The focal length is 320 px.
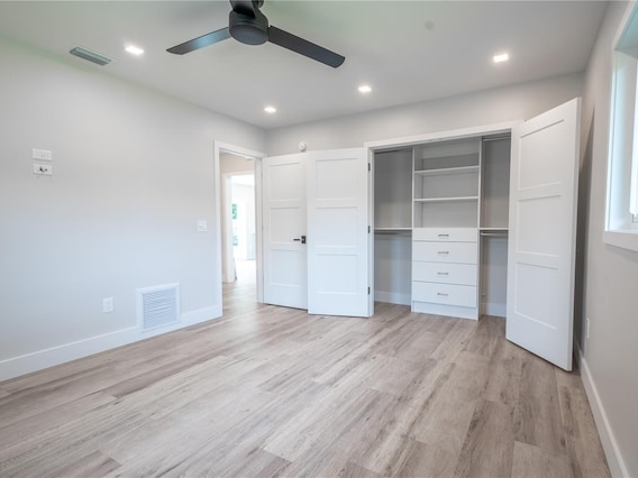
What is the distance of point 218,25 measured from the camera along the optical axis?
2341 millimetres

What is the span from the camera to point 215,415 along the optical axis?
6.43ft

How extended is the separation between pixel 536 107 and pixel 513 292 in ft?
6.13

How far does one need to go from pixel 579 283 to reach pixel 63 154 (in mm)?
4620

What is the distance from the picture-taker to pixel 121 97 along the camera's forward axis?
314 cm

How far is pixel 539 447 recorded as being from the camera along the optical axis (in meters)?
1.63

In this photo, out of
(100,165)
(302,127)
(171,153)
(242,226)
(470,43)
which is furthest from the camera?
(242,226)

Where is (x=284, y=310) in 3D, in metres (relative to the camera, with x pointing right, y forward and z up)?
(-0.46, 4.39, -0.96)

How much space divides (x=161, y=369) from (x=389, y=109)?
368cm

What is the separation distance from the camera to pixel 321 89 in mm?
3410

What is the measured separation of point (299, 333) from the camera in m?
3.41

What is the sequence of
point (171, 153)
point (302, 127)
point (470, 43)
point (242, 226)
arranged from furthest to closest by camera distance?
1. point (242, 226)
2. point (302, 127)
3. point (171, 153)
4. point (470, 43)

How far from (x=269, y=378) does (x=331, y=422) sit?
2.30 ft

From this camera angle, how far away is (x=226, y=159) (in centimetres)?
642

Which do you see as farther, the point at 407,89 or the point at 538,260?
the point at 407,89

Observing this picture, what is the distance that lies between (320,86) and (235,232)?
324 inches

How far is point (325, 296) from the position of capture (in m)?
4.15

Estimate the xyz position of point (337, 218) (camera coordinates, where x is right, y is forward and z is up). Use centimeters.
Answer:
(24, 406, 26)

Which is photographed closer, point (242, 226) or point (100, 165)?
point (100, 165)

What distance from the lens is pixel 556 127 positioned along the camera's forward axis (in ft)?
8.31

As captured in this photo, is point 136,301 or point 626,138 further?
point 136,301

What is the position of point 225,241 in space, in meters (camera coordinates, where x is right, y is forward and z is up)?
(-1.89, 6.58, -0.06)

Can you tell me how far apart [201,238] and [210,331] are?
3.64ft
